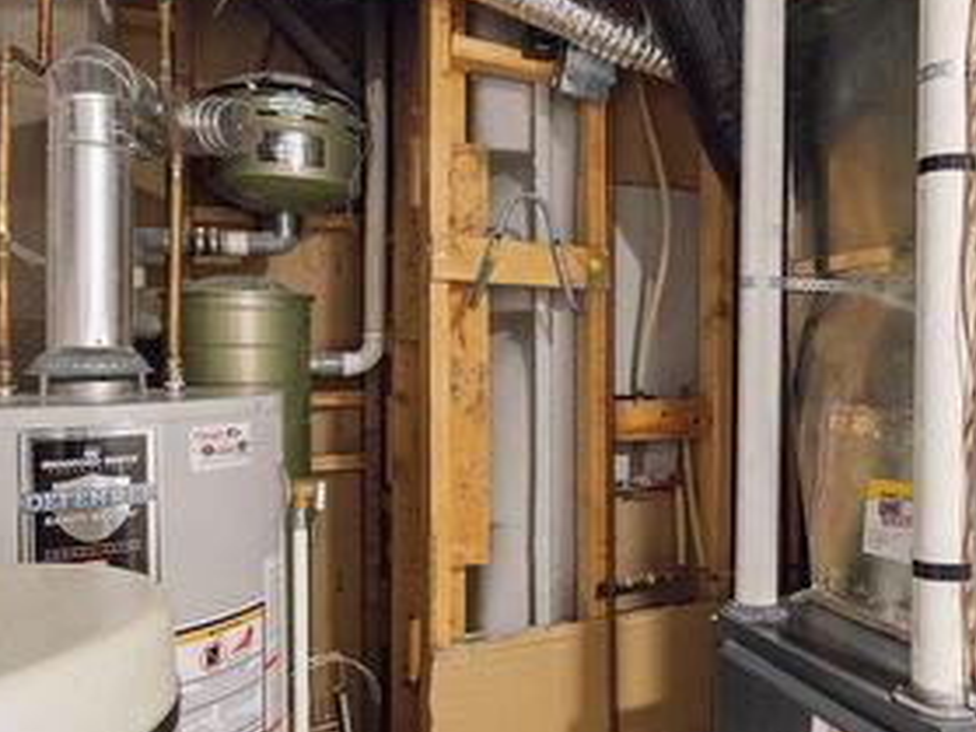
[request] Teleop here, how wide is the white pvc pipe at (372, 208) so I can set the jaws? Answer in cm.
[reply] Just about 4.2cm.
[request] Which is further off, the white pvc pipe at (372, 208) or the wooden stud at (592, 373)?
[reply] The white pvc pipe is further away.
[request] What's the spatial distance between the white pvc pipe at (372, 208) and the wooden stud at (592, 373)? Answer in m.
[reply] ~0.641m
